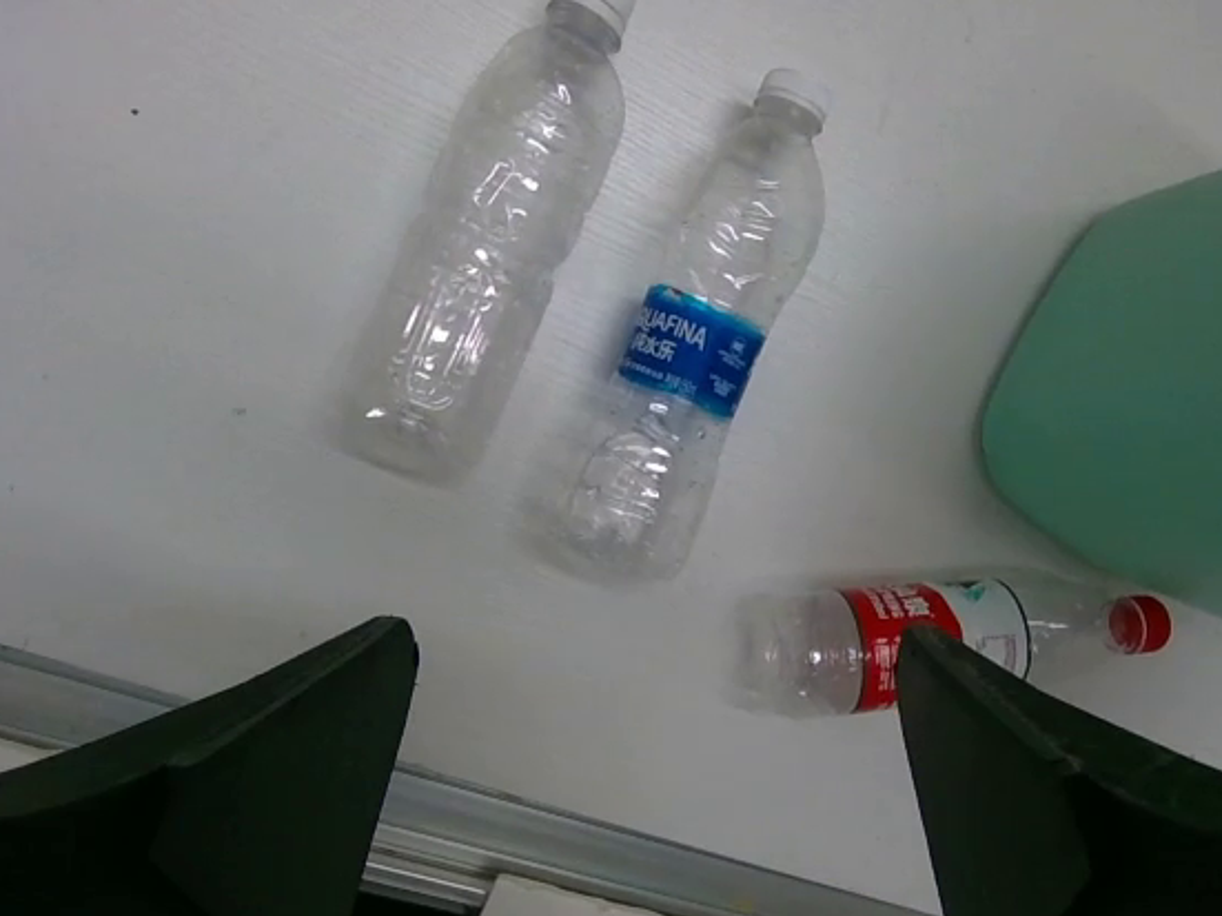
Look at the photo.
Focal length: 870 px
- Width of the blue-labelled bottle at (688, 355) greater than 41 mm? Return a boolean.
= true
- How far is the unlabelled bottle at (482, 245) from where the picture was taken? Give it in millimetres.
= 380
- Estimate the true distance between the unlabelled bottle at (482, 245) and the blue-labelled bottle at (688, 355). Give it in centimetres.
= 10.6
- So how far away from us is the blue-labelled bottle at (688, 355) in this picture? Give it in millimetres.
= 360
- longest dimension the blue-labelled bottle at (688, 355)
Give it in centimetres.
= 23.9
